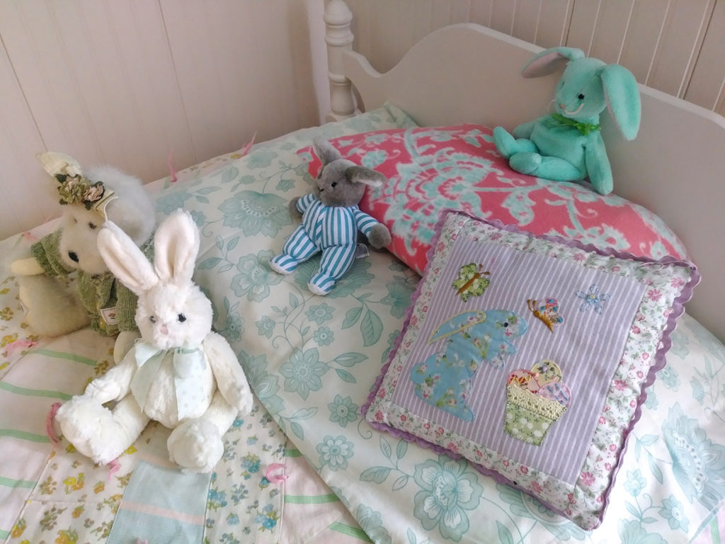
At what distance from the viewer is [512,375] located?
2.58 feet

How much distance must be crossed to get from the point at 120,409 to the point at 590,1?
114 centimetres

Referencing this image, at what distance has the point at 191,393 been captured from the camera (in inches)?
35.9

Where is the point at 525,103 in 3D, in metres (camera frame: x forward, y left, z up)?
(1.22, -0.35, 0.36)

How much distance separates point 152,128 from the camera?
1.68m

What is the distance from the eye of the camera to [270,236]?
3.80ft

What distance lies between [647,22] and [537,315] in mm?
631

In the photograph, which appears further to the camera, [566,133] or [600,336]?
[566,133]

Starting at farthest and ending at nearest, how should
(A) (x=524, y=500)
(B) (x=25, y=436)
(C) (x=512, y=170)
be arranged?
1. (C) (x=512, y=170)
2. (B) (x=25, y=436)
3. (A) (x=524, y=500)

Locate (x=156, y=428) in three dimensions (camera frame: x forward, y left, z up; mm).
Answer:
(969, 348, -264)

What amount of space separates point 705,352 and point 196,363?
0.85 metres

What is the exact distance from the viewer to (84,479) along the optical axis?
880 millimetres

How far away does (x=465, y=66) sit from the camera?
1333mm

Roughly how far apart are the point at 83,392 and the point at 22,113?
2.78 ft

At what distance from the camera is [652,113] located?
3.28 ft

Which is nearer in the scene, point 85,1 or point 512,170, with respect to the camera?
point 512,170

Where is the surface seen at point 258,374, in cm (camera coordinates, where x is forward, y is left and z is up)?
(100, 18, -18)

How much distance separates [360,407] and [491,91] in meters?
0.79

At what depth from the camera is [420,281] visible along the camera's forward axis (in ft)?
3.19

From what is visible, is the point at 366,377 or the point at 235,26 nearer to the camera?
the point at 366,377

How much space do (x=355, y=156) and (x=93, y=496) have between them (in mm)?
778

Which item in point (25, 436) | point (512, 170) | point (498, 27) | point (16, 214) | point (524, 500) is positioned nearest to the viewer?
point (524, 500)

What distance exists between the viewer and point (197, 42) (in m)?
1.65
